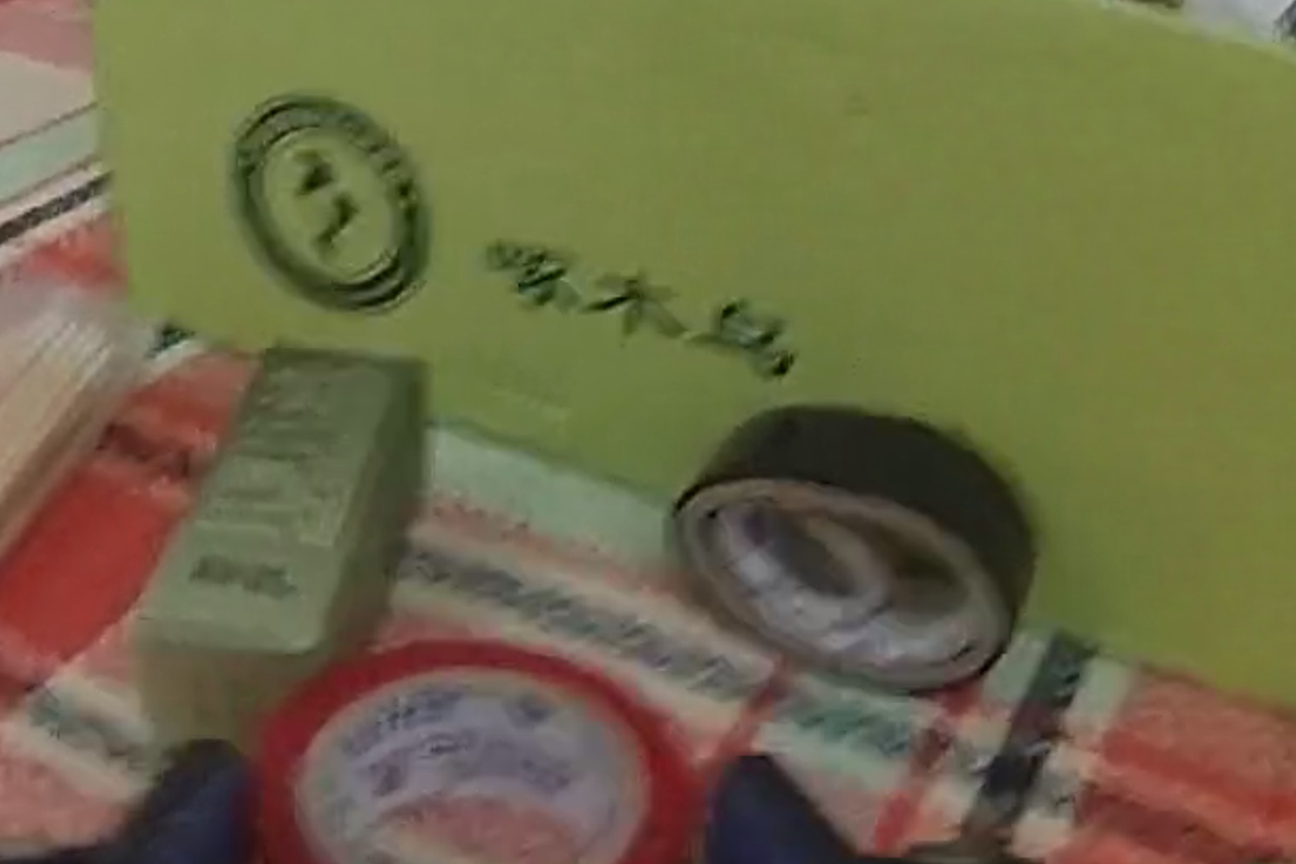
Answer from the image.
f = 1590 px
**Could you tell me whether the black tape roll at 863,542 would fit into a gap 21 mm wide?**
no

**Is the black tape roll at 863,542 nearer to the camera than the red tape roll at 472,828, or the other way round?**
red tape roll

